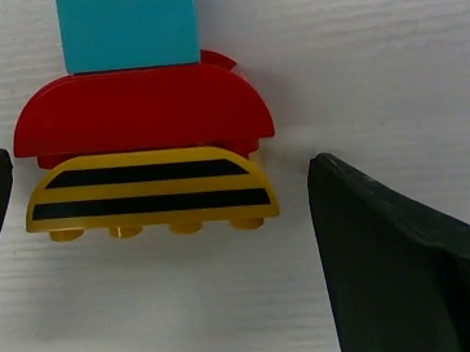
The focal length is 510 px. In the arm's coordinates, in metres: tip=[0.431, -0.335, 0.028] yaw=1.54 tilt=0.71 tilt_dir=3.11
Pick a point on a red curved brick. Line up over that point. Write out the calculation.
Red curved brick: pixel (141, 112)
Going straight down, the gripper lands at: (155, 162)
Gap right in the image ≈ -0.002 m
Gap up in the image ≈ 0.021 m
Image right, in the arm's axes = (cos(yaw), sin(yaw)) = (cos(1.54), sin(1.54)) = (0.031, 1.000)
Image up, in the arm's axes = (-sin(yaw), cos(yaw)) = (-1.000, 0.031)
Move = gap right × image right + gap up × image up = -0.002 × (0.031, 1.000) + 0.021 × (-1.000, 0.031) = (-0.021, -0.001) m
New position = tip + move = (0.431, -0.335) + (-0.021, -0.001) = (0.410, -0.336) m
Length of the move = √((-0.021)² + (-0.001)²) = 0.021 m
Already lined up (within 0.02 m)? 0.021 ≥ 0.02, so no
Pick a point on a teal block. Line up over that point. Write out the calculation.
Teal block: pixel (128, 26)
Going straight down, the gripper lands at: (155, 162)
Gap right in the image ≈ -0.004 m
Gap up in the image ≈ 0.040 m
Image right, in the arm's axes = (cos(yaw), sin(yaw)) = (cos(1.54), sin(1.54)) = (0.031, 1.000)
Image up, in the arm's axes = (-sin(yaw), cos(yaw)) = (-1.000, 0.031)
Move = gap right × image right + gap up × image up = -0.004 × (0.031, 1.000) + 0.040 × (-1.000, 0.031) = (-0.040, -0.003) m
New position = tip + move = (0.431, -0.335) + (-0.040, -0.003) = (0.391, -0.338) m
Length of the move = √((-0.040)² + (-0.003)²) = 0.040 m
Already lined up (within 0.02 m)? 0.040 ≥ 0.02, so no
